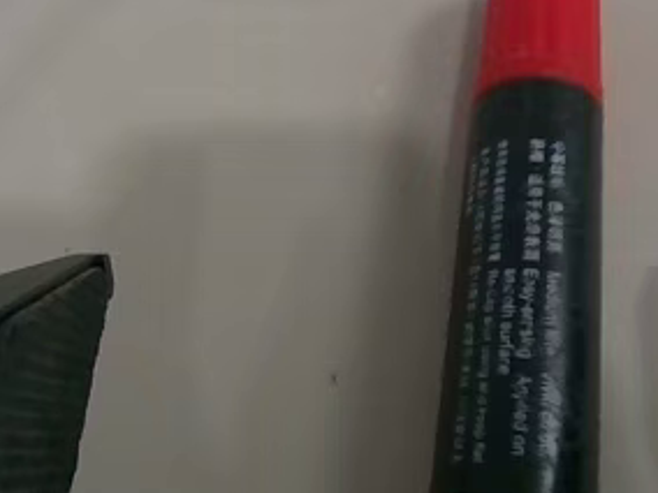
Q: Give me the range from the camera to the point at 401,473. Use millimeters.
A: The camera is separated from the point at 401,473 by 109 mm.
Q: Could you work out the distance between the point at 501,322 and the point at 283,207, in millimeters?
A: The straight-line distance between the point at 501,322 and the point at 283,207 is 42 mm.
Q: Depth reading at the point at 501,322, in millimeters?
A: The point at 501,322 is at a depth of 99 mm.
